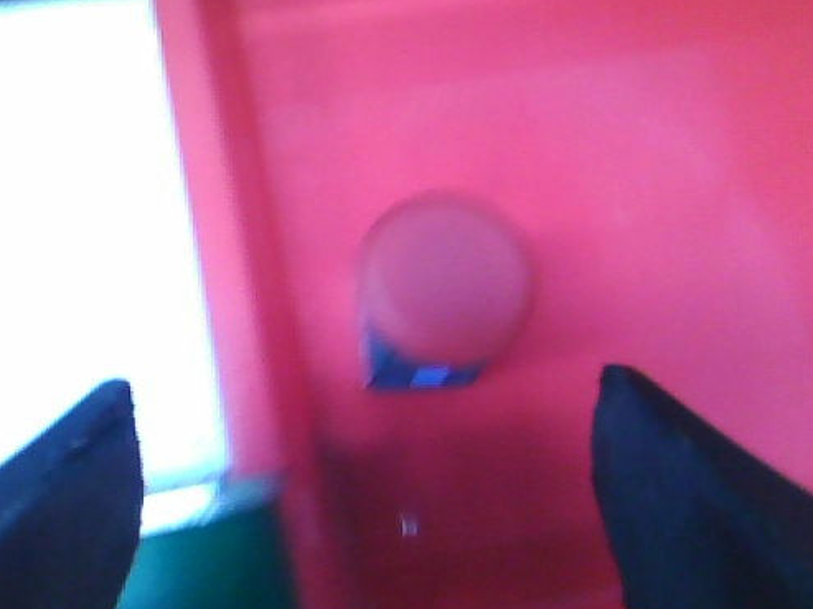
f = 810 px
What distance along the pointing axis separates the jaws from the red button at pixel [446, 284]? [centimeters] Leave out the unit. 5.5
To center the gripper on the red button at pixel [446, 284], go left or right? right
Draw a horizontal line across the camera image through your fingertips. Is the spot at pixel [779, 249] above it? Yes.
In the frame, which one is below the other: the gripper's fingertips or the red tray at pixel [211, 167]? The gripper's fingertips.
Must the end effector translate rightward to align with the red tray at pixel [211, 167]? No.
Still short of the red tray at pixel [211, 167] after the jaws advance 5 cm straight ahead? Yes.
